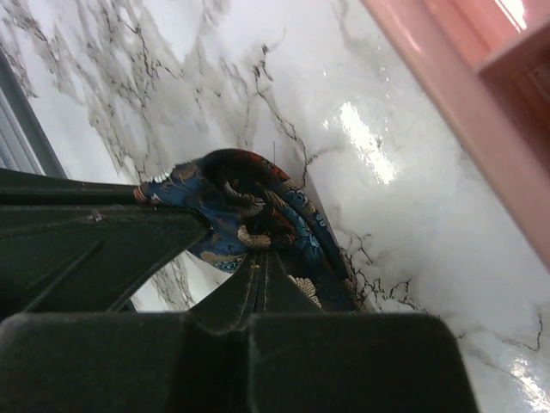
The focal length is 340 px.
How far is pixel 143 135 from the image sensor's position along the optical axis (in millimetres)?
214

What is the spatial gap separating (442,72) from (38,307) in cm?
16.0

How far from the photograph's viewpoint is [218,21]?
161 millimetres

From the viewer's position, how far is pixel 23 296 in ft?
0.38

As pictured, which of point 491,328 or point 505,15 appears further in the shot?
point 491,328

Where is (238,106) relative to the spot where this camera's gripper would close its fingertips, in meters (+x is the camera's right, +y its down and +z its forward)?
(-0.013, -0.070, 0.017)

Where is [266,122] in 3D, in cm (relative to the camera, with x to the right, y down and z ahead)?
(-0.5, -4.0, 15.9)

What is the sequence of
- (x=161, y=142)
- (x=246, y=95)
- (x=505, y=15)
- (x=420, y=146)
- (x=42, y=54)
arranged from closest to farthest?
1. (x=505, y=15)
2. (x=420, y=146)
3. (x=246, y=95)
4. (x=161, y=142)
5. (x=42, y=54)

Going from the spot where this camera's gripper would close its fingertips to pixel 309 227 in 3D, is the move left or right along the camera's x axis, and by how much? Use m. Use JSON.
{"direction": "right", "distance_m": 0.020}

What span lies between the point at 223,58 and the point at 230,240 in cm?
9.2

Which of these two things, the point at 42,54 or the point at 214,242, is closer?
the point at 214,242

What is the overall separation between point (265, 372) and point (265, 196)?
110mm

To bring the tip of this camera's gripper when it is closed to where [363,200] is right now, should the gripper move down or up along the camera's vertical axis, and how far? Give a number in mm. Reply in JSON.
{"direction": "up", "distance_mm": 23}

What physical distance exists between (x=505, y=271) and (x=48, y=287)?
0.524 feet

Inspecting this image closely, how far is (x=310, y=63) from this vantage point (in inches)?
5.50

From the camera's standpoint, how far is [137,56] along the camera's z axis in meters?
0.20

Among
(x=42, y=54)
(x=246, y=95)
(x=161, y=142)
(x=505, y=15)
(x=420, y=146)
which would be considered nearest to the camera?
(x=505, y=15)

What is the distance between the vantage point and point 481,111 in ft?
0.35

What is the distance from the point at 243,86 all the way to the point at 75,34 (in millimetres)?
154

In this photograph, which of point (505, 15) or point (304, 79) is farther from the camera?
point (304, 79)

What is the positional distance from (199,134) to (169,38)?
0.05 metres

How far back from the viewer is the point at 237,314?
2.99 inches

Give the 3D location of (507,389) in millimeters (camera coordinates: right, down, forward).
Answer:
(88, 69, 128)

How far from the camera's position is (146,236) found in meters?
0.12

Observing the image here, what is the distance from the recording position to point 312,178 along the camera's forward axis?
15.3cm

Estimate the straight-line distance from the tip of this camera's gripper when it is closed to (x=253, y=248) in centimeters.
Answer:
1.5

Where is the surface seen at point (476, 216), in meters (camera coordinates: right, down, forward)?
(0.071, 0.003, 0.119)
